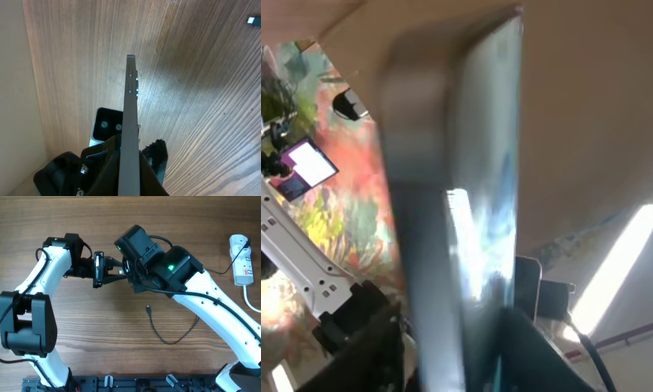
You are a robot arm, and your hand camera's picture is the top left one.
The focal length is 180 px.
What's nearer the camera in this picture, the phone at column 130, row 109 or the surface at column 98, row 152?
Options: the surface at column 98, row 152 | the phone at column 130, row 109
the phone at column 130, row 109
Camera-wise, the surface at column 72, row 126 or the surface at column 149, row 110, which is closer?
Options: the surface at column 72, row 126 | the surface at column 149, row 110
the surface at column 149, row 110
Which is closer to where the photo was taken from, the surface at column 19, row 141 or the surface at column 95, row 100?
Options: the surface at column 95, row 100 | the surface at column 19, row 141
the surface at column 95, row 100
Distance of the surface at column 227, row 85 from the lens?
Options: 0.575 m | 0.154 m | 0.297 m
0.297 m
